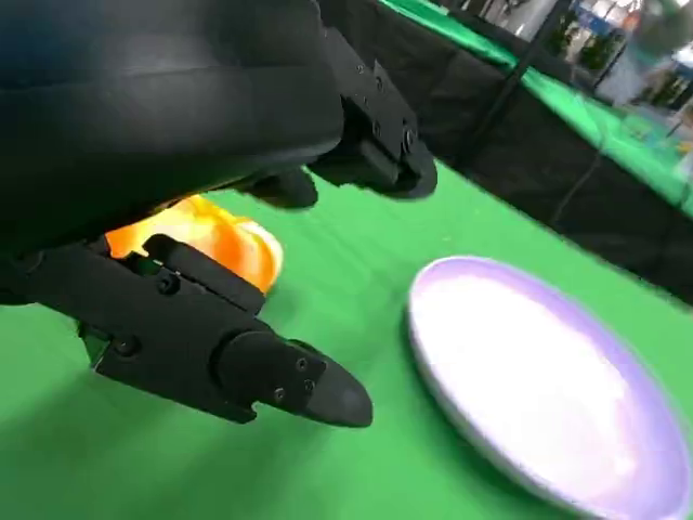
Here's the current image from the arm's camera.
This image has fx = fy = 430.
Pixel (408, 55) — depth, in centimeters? 88.2 cm.
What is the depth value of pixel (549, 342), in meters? 0.326 m.
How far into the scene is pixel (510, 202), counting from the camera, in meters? 0.940 m.
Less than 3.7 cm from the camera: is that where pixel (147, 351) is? No.
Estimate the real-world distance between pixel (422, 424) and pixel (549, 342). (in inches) 6.2 in.
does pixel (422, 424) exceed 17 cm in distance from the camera Yes.
